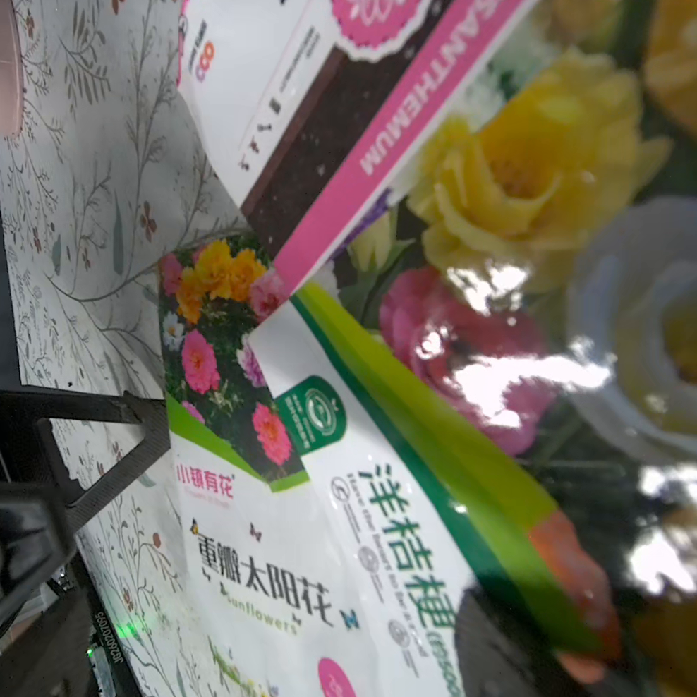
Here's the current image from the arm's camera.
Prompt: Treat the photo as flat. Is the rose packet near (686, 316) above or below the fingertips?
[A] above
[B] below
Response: [A] above

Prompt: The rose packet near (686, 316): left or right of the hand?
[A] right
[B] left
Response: [A] right

